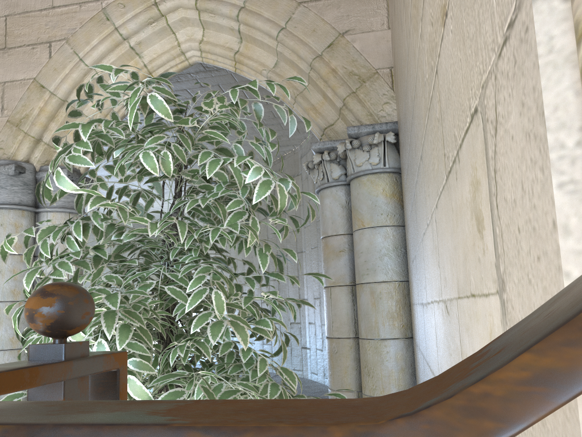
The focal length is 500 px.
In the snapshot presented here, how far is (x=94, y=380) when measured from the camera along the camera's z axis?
39cm

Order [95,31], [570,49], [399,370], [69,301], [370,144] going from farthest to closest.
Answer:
[95,31] → [370,144] → [399,370] → [69,301] → [570,49]

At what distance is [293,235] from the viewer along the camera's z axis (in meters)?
7.50

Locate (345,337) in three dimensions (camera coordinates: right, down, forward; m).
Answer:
(0.24, 0.42, 2.24)

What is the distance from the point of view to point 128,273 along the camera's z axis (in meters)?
1.04

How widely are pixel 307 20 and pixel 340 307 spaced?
1.34 meters

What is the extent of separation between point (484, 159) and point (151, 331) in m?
1.00

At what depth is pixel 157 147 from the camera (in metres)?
1.03

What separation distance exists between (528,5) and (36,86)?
9.40ft

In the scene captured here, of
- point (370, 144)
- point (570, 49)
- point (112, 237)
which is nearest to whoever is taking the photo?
point (570, 49)

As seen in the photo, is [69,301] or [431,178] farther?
[431,178]

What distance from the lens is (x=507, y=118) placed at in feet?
0.91

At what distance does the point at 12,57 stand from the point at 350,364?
2346 mm

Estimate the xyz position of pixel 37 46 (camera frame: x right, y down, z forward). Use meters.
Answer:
(-1.33, -1.02, 2.64)

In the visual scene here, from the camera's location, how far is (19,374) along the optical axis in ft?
0.94

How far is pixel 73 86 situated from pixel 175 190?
173 cm

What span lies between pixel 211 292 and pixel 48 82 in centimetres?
205

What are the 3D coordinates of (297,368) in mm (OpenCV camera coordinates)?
(94, 1826, 7278)

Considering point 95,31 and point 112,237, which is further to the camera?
point 95,31

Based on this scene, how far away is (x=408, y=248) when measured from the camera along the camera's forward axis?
191 cm

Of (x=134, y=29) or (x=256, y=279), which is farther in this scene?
(x=134, y=29)

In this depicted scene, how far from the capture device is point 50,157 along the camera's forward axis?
106 inches

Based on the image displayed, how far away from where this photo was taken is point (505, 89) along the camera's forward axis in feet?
0.91
